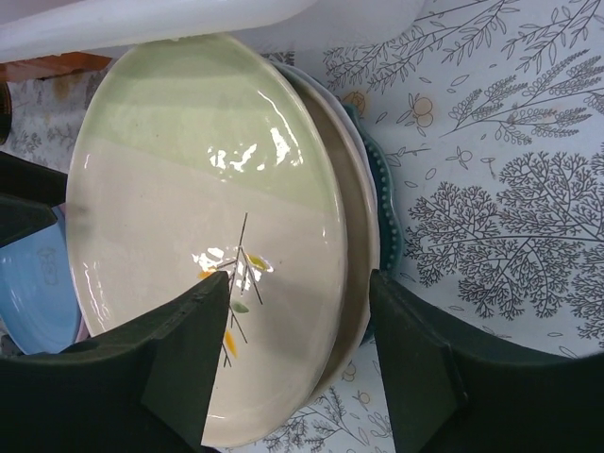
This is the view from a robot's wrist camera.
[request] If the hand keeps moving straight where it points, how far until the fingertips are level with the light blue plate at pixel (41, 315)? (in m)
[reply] Roughly 0.114 meters.
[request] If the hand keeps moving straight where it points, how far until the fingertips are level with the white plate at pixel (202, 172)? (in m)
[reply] Roughly 0.058 meters.
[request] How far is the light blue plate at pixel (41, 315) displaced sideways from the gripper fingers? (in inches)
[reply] Roughly 11.8 inches to the left for the light blue plate at pixel (41, 315).
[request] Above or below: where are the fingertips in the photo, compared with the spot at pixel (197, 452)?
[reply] In the photo, the fingertips are above the spot at pixel (197, 452).
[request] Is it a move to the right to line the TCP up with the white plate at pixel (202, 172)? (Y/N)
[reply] N
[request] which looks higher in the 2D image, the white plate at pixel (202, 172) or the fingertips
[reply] In the 2D image, the white plate at pixel (202, 172) appears higher than the fingertips.
